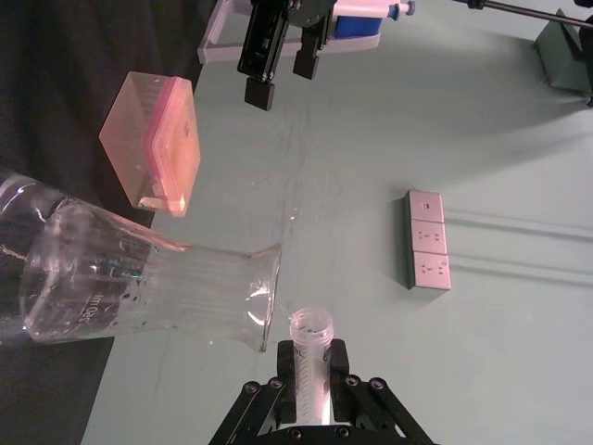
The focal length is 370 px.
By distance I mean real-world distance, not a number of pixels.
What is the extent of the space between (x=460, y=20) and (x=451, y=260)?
0.954m

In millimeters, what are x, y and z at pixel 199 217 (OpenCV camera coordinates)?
(-222, -14, 846)

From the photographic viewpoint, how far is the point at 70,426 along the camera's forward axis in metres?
0.310

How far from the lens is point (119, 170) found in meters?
0.319

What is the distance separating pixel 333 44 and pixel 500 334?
0.711 m

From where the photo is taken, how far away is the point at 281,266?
2.683 feet

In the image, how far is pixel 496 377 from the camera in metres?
0.770

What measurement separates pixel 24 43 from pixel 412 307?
79.6 cm

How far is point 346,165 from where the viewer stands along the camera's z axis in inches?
37.89

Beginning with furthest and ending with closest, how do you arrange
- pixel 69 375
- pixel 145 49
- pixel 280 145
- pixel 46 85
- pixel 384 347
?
pixel 280 145 > pixel 384 347 > pixel 145 49 > pixel 69 375 > pixel 46 85

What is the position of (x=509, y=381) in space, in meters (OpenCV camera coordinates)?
(0.455, 0.337, 0.770)

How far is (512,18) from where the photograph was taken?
4.422 ft

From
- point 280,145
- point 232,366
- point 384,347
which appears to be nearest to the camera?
point 232,366

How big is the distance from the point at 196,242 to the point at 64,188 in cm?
57.5

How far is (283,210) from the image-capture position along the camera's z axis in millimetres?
880

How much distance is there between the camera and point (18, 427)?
240mm

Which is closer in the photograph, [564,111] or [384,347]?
[384,347]

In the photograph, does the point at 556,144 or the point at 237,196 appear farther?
the point at 556,144

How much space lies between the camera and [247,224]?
0.853 metres

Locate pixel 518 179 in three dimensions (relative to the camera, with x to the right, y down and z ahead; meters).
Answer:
(0.626, -0.123, 1.017)

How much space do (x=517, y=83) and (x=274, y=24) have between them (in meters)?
1.283

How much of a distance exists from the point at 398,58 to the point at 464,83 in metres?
0.225

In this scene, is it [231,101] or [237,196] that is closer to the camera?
[237,196]
